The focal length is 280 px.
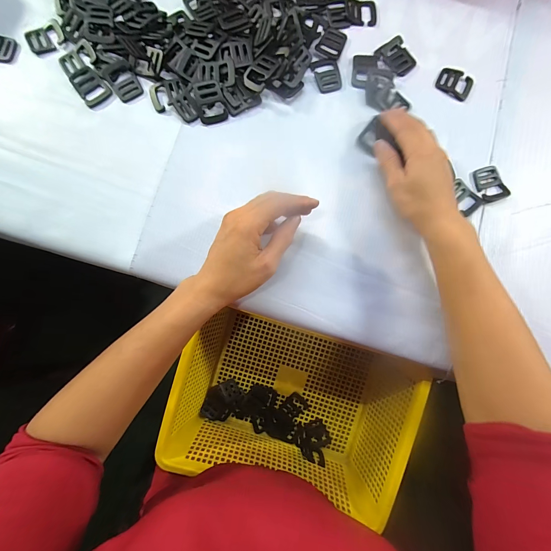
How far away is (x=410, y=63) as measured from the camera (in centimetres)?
34.8

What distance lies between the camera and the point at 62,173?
0.319 m

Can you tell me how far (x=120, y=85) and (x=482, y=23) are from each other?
1.499 feet

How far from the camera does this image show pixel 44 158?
0.320m

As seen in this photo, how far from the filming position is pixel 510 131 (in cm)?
34.4

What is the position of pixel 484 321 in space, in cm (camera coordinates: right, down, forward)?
(18.7, 4.1, 25.1)

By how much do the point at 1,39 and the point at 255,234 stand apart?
0.393 meters

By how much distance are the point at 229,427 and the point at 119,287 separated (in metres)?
0.510

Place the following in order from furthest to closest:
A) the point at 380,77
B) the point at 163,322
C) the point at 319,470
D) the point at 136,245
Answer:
the point at 319,470 → the point at 380,77 → the point at 136,245 → the point at 163,322

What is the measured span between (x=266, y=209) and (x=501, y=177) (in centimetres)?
30.0

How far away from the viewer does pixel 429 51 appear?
0.353m

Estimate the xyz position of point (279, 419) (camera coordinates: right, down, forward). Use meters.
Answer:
(0.006, 0.234, 0.455)

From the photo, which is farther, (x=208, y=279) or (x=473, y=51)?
(x=473, y=51)

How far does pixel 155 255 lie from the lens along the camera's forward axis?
0.314 meters

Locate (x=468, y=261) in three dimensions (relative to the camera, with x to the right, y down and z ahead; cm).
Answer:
(17.8, -1.3, 25.8)

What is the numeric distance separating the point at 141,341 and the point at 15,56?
1.215 feet

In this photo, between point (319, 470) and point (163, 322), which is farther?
point (319, 470)

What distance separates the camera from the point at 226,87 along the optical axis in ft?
1.066

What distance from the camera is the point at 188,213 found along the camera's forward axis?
318 millimetres

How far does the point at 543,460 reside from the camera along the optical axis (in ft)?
0.630

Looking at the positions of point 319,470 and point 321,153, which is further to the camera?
point 319,470

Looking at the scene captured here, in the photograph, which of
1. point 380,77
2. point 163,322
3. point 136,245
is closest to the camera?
point 163,322

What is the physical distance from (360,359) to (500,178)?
305 mm
